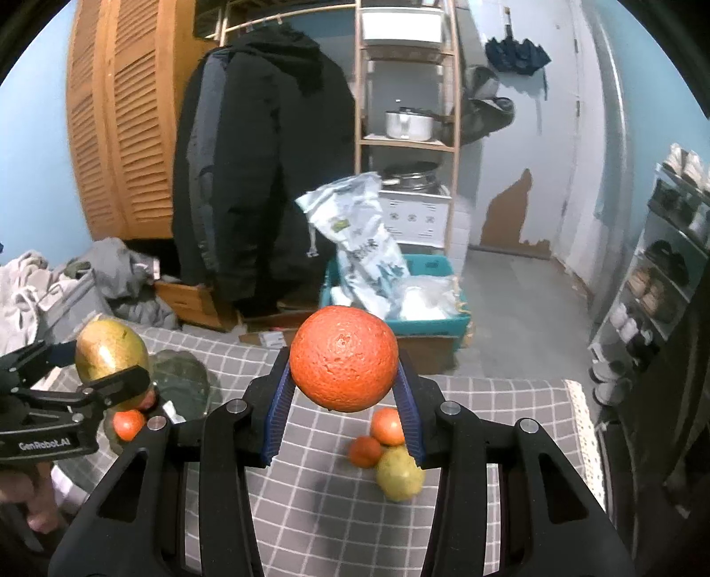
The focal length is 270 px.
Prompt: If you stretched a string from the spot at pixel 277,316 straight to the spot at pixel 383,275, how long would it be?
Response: Somewhere around 44.0 centimetres.

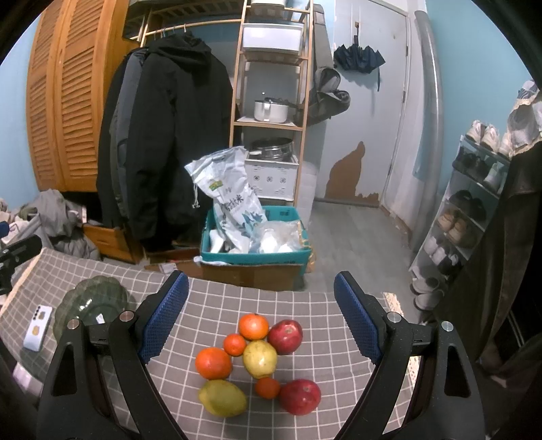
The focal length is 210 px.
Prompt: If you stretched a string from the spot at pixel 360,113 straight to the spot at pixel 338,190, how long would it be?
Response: Somewhere around 69.8 centimetres.

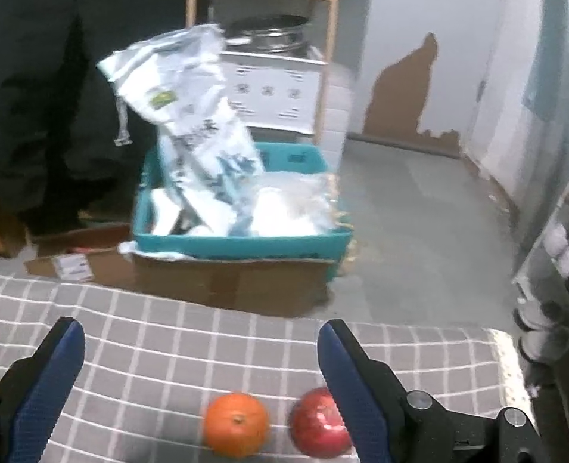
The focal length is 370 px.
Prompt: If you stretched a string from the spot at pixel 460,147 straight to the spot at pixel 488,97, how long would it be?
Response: Somewhere around 32.3 centimetres.

